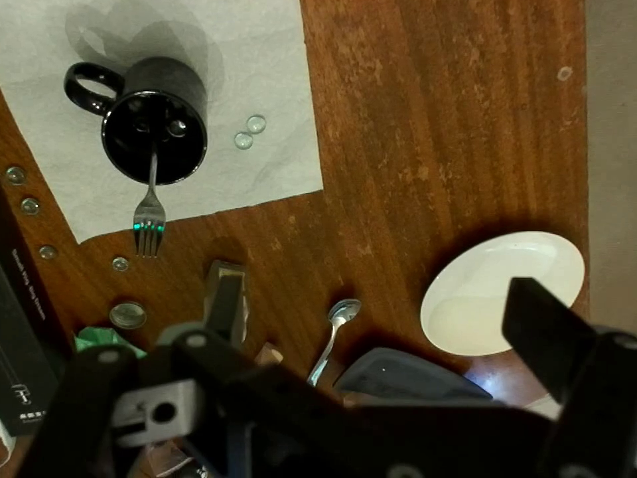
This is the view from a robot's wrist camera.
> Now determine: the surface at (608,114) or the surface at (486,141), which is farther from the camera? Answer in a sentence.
Of the two, the surface at (608,114) and the surface at (486,141), the farther is the surface at (608,114).
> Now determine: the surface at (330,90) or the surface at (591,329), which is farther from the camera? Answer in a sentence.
Of the two, the surface at (330,90) and the surface at (591,329), the farther is the surface at (330,90).
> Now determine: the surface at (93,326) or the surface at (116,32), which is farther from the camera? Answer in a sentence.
Of the two, the surface at (93,326) and the surface at (116,32), the farther is the surface at (93,326).
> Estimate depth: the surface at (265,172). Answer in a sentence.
The estimated depth of the surface at (265,172) from the camera is 20.4in.
